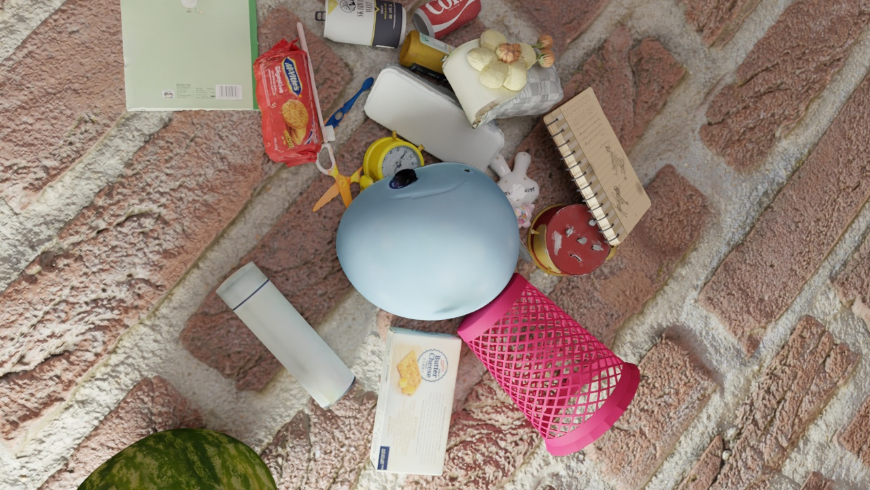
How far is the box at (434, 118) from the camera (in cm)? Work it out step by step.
Edge pixels: (374, 82), (497, 155)
Physical size across the line of sight: about 21.9 cm
Size in pixels = sqrt((497 - 374)^2 + (155 - 82)^2) = 143 px
Focal length: about 620 px
Distance from the camera = focal length * physical size / size in pixels = 620 * 21.9 / 143 = 95.0 cm
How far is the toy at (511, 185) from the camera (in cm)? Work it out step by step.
Edge pixels: (497, 154), (530, 225)
Physical size across the line of sight: about 12.2 cm
Size in pixels = sqrt((530 - 497)^2 + (225 - 154)^2) = 78 px
Distance from the camera = focal length * physical size / size in pixels = 620 * 12.2 / 78 = 97.0 cm
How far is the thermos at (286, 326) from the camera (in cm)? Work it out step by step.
Edge pixels: (231, 275), (342, 395)
Physical size across the line of sight: about 23.4 cm
Size in pixels = sqrt((342 - 231)^2 + (395 - 275)^2) = 163 px
Distance from the camera = focal length * physical size / size in pixels = 620 * 23.4 / 163 = 89.0 cm
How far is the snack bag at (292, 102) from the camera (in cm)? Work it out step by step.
Edge pixels: (275, 44), (297, 165)
Physical size across the line of sight: about 17.4 cm
Size in pixels = sqrt((297 - 275)^2 + (165 - 44)^2) = 123 px
Distance from the camera = focal length * physical size / size in pixels = 620 * 17.4 / 123 = 87.7 cm
